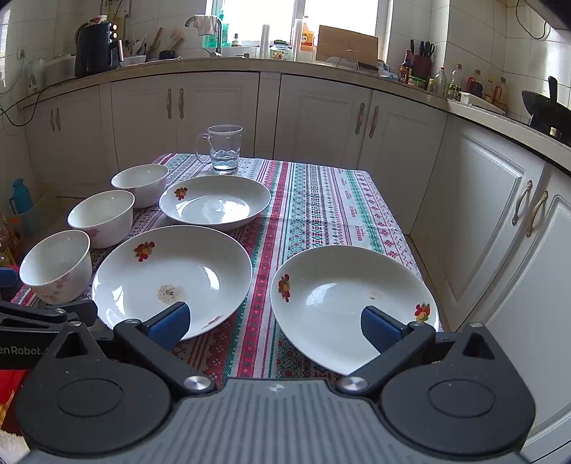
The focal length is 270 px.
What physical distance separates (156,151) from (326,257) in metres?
1.152

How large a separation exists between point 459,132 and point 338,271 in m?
0.978

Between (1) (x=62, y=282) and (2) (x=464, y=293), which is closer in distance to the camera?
(1) (x=62, y=282)

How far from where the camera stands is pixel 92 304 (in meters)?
0.145

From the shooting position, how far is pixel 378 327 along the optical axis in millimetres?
110

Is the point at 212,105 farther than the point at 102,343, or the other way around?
the point at 212,105

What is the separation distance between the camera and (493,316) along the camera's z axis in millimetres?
598

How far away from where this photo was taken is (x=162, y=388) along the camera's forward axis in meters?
0.051

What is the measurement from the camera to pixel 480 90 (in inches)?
35.53

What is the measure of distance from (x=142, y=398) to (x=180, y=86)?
1223mm

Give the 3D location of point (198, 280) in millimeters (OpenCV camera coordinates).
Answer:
(-92, 40, 300)

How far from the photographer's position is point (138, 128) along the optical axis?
3.513 feet

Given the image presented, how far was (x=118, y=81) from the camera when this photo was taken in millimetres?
917

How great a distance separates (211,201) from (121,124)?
1.024 m

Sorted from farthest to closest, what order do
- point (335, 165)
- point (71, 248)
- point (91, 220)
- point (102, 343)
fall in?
point (335, 165) > point (91, 220) > point (71, 248) > point (102, 343)

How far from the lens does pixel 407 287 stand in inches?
11.31

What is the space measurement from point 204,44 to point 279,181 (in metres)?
1.295

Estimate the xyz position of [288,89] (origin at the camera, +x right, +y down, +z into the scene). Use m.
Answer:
(0.047, -0.633, 0.950)

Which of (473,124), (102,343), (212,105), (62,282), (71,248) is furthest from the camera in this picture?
(212,105)

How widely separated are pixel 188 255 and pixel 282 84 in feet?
2.992

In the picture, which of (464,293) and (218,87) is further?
(218,87)

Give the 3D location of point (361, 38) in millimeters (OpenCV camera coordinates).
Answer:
(479, -1175, 1111)

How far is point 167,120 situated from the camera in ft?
3.451
